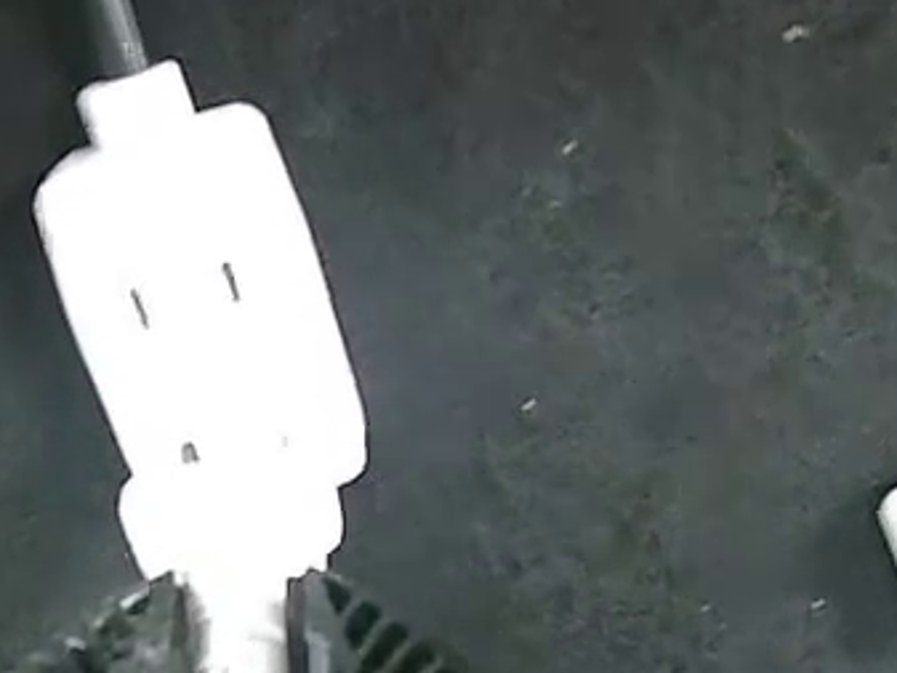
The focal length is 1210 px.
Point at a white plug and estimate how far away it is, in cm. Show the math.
Pixel: (171, 222)
Edges: (114, 438), (350, 372)
Apparent span = sqrt((350 - 114)**2 + (438 - 372)**2) = 245 px
True span ~ 3.0 cm
Depth = focal length * true span / apparent span = 1210 * 3.0 / 245 = 14.8 cm
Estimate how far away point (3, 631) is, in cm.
18.2
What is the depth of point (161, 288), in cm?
14.0
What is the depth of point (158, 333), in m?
0.140
